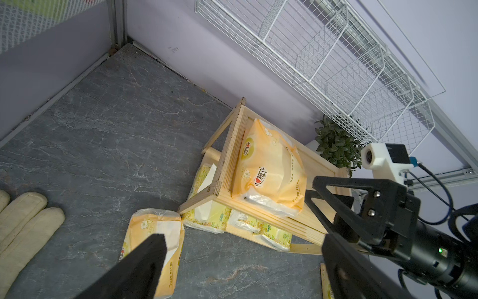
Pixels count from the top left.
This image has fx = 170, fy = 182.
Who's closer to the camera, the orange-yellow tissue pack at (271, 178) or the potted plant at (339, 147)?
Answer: the orange-yellow tissue pack
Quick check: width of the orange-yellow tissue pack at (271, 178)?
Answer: 11.1 cm
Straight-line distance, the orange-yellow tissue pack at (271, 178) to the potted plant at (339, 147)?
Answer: 37.8 cm
